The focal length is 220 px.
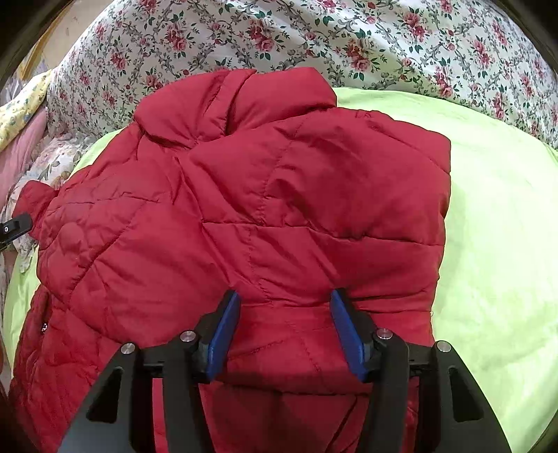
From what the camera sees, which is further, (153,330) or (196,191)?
(196,191)

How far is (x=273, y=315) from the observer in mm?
103

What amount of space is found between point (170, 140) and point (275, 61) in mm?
203

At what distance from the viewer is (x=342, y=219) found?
0.337ft

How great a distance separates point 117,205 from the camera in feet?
0.424

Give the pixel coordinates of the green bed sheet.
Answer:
(495, 244)

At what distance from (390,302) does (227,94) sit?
9.93 inches

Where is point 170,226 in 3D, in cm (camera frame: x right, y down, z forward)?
(-7.3, -0.8, 12.6)

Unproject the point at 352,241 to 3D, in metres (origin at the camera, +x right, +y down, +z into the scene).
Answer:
(0.034, 0.001, 0.100)

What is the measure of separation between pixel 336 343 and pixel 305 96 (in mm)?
222

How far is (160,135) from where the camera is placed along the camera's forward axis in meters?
0.207

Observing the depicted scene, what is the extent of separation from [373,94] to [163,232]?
321mm

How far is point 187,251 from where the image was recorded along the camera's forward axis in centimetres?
12.1

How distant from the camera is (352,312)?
0.085 meters

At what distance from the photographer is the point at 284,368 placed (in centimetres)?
8.5

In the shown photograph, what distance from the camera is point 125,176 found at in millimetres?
147

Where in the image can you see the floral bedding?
[348,35]

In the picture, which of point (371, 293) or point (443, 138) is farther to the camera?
point (443, 138)
